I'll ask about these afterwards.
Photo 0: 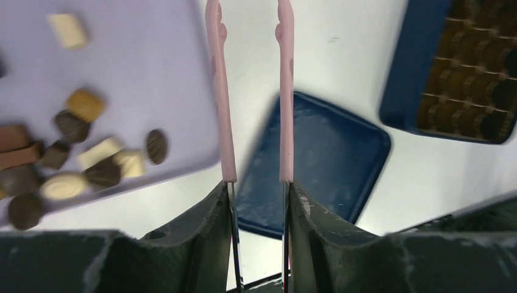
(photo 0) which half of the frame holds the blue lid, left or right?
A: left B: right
B
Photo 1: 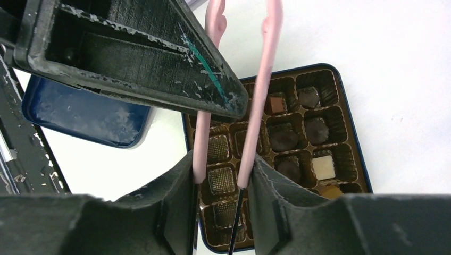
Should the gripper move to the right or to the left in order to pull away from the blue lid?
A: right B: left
A
